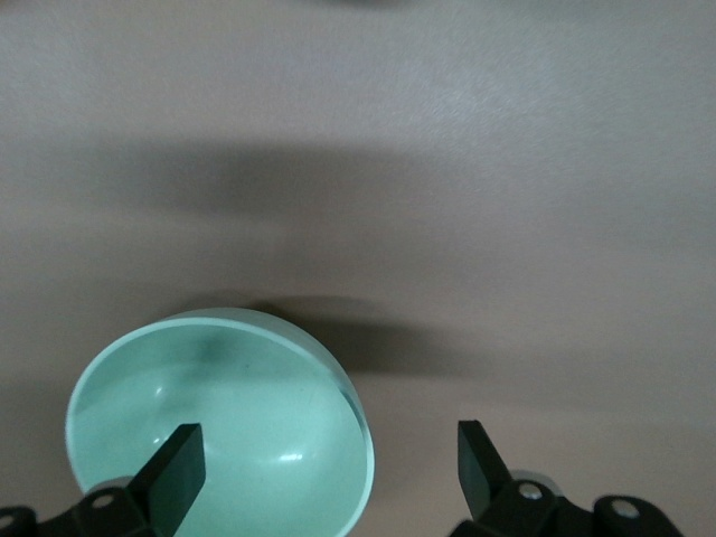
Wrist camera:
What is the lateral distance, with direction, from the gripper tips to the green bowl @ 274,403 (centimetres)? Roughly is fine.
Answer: left 3 cm
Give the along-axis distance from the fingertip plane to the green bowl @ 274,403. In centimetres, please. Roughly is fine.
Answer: 6 cm
